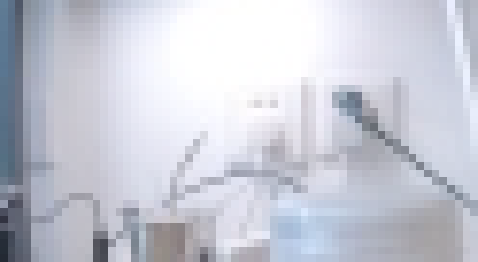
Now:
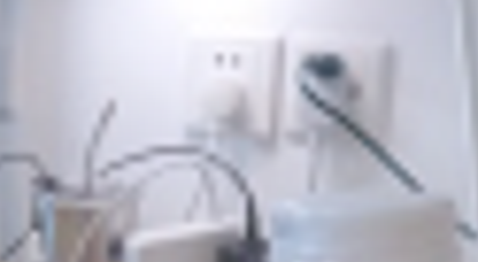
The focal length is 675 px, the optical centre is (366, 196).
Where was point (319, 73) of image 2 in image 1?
[347, 104]
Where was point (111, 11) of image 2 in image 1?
[151, 66]
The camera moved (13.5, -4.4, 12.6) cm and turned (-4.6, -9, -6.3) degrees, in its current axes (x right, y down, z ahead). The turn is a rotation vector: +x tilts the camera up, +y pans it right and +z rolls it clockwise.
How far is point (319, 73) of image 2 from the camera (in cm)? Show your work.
Match in image 1: (347, 104)
Lens distortion: small
Corrected for the turn = (347, 104) rotated by (4.6, 9, 6.3) degrees = (467, 51)
Disparity in x = 467 − 319 = 148 px
Pixels from centre = 467 − 366 = 101 px
Depth = (focal length × move right − pixels from centre × move ahead) ÷ disparity = (675 × 13.5 − 101 × 12.6) ÷ 148 = (9112.5 − 1272.6) ÷ 148 = 7839.9 ÷ 148 = 53.0 cm
